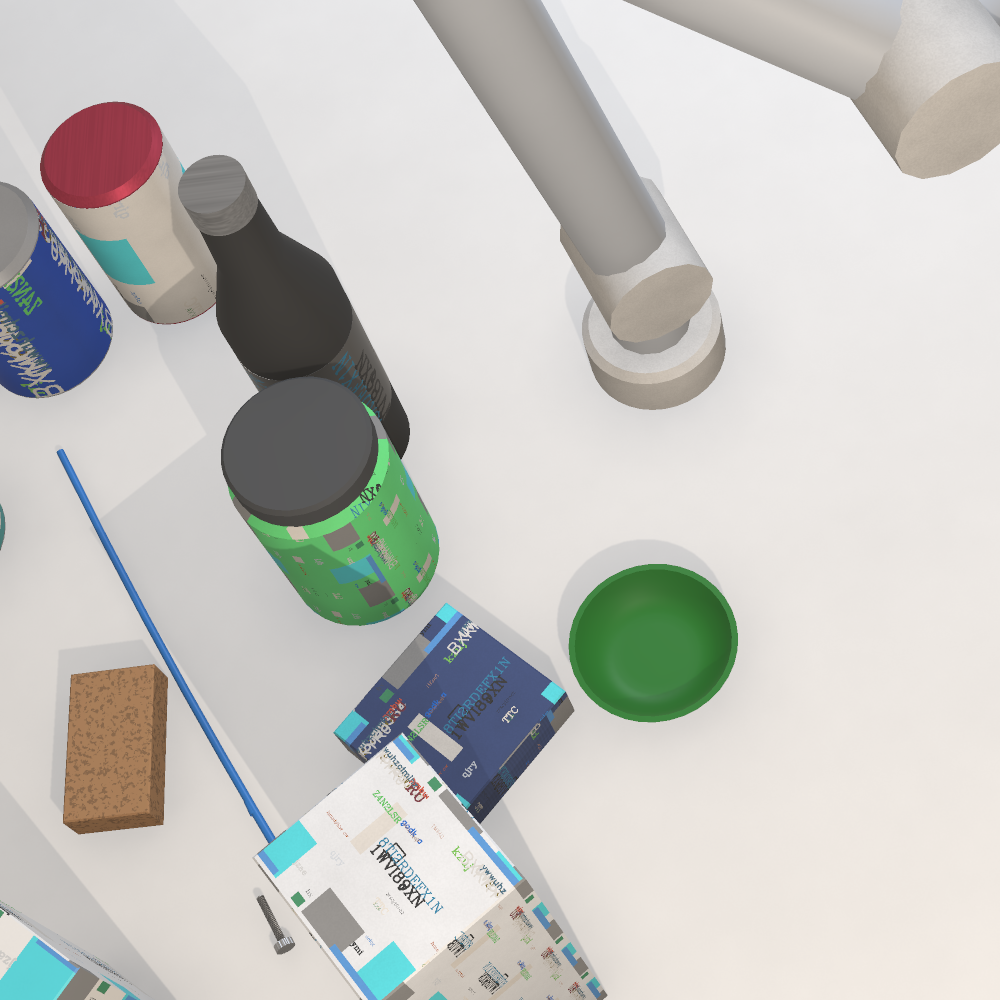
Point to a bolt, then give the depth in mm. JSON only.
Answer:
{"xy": [276, 929], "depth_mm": 890}

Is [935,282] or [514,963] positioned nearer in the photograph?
[514,963]

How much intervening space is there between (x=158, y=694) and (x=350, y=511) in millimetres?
164

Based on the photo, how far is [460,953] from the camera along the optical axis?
0.685m

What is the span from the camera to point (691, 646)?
91.4 centimetres

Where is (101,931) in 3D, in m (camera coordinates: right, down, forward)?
(-0.191, 0.207, 0.914)

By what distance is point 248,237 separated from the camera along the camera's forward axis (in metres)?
0.820

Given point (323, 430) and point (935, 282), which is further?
point (935, 282)

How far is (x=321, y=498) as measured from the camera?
84.5 centimetres

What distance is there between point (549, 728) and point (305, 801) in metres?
0.126

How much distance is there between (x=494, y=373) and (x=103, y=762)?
284 millimetres

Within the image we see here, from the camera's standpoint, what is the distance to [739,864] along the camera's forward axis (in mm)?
867

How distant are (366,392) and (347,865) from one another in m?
0.305

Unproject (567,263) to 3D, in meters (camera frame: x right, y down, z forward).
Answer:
(0.037, -0.128, 1.029)

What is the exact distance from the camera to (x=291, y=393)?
87.2 cm

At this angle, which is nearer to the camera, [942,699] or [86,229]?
[942,699]

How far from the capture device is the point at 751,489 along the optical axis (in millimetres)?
948

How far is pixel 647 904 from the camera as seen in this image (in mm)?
867
